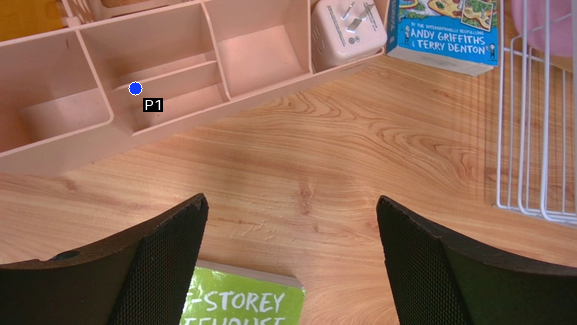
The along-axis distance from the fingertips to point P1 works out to 10.0cm.
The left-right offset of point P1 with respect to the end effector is 11.6cm to the left.
